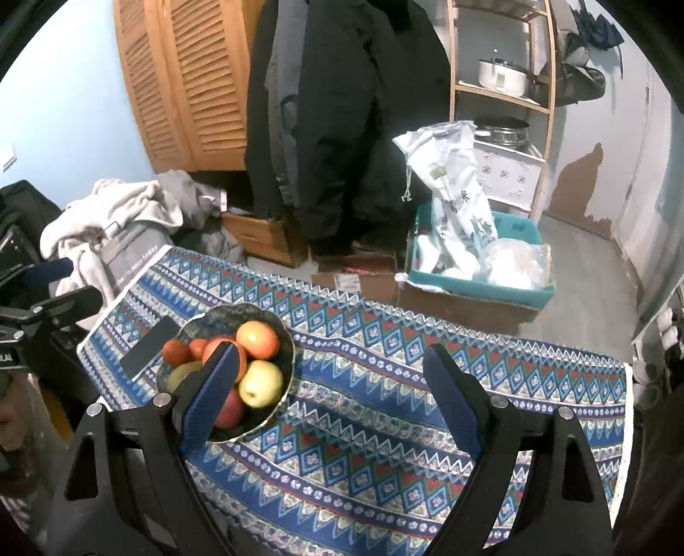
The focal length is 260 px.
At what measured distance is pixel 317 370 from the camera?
36.4 centimetres

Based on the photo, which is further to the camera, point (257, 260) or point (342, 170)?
point (257, 260)

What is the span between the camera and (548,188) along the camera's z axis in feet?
2.498

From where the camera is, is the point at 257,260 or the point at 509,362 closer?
the point at 509,362

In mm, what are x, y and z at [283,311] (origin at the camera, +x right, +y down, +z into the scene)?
(-85, 62, 467)

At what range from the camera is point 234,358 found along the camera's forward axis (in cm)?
10.7

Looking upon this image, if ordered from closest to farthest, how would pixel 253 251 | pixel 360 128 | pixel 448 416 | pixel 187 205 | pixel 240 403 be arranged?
pixel 448 416 → pixel 240 403 → pixel 360 128 → pixel 187 205 → pixel 253 251

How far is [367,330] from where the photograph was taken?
39.7 cm

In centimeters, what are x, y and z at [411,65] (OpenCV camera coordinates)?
(18.6, -48.8, 44.3)

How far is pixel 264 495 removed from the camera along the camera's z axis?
23.3 centimetres

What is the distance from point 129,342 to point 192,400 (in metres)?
0.553

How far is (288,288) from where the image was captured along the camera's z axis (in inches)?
19.39

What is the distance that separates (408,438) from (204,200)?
3.203 ft

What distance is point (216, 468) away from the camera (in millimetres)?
271

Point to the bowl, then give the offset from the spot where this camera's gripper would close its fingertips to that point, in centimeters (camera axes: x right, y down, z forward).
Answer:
(287, 342), offset (-6.4, 6.1, 24.8)

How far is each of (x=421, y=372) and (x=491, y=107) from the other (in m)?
0.907

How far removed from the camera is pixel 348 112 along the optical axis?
1.561 ft

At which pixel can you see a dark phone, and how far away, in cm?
(148, 347), 42.9 cm

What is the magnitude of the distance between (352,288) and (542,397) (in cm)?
61.5
